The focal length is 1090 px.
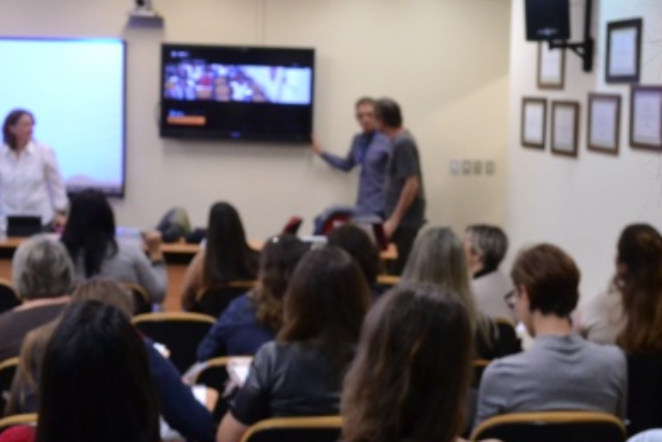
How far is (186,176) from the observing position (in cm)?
1072

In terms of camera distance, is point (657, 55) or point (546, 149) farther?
point (546, 149)

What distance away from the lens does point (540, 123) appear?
8835 mm

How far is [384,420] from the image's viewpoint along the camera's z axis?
2251 millimetres

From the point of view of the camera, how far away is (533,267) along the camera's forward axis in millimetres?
3544

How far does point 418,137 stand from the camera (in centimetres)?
1057

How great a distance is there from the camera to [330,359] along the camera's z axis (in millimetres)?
3333

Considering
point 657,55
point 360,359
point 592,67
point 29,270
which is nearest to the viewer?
point 360,359

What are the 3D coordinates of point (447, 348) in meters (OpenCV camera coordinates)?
(0.25, 0.28, 2.34)

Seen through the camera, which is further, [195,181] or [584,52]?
[195,181]

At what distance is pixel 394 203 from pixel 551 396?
5.83 meters

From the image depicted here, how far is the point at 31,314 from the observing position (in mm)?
4120

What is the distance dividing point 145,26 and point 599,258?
5.24m

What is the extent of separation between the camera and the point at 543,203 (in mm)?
8764

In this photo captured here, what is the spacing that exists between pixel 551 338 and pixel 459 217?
7.32m

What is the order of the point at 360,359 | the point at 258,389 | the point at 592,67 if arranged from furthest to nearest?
the point at 592,67
the point at 258,389
the point at 360,359

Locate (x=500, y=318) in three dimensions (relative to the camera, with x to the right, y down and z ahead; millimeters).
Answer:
(762, 436, 4849)

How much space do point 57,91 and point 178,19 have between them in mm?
1350

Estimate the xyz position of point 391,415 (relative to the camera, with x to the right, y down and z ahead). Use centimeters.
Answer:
(13, 40, 225)

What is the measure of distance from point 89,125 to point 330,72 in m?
2.37

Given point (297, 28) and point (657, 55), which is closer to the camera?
point (657, 55)

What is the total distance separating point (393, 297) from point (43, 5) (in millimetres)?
8993

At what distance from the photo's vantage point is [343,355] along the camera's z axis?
3350mm
